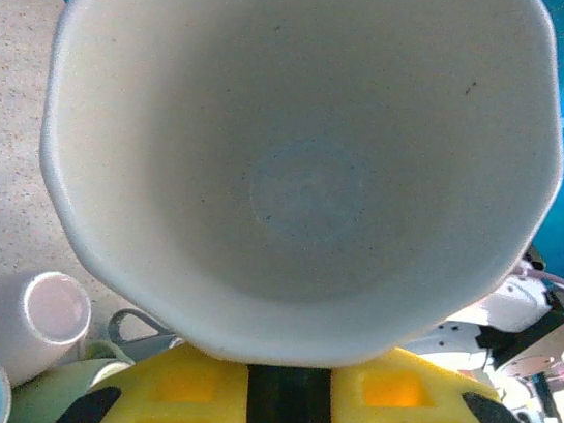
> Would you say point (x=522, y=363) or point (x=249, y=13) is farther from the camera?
Point (x=522, y=363).
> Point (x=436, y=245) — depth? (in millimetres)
77 mm.
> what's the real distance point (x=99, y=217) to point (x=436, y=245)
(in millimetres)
60 mm.
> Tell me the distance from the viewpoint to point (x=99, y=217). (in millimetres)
65 mm.
